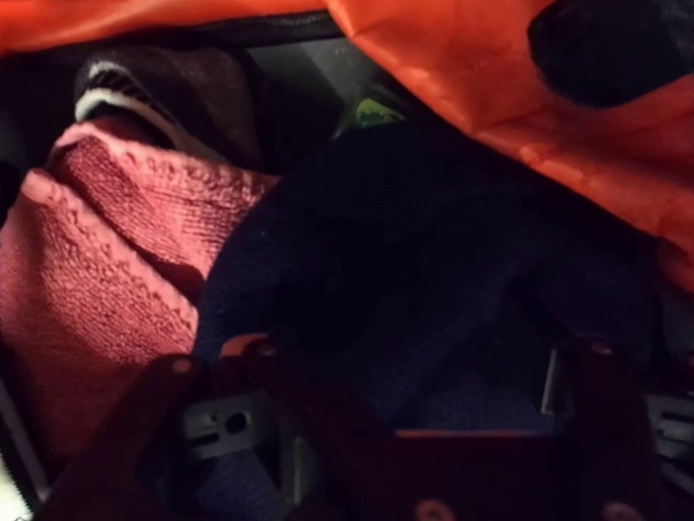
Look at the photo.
The camera sees the surface at (648,82) at a depth of 0.151 metres.
Relative to the camera, the dark head sock located at (418,239) sits at a depth of 0.153 metres.
The picture puts the surface at (254,48) at a depth of 0.199 metres.
Of the surface at (218,29) and the surface at (310,405), the one in front from the camera's view is the surface at (310,405).
The surface at (601,359) appears at a camera distance of 0.122 metres.
As the crow flies, the surface at (601,359) to the dark head sock located at (418,239) is 0.055 metres.
The surface at (437,163) is at a depth of 0.158 metres.
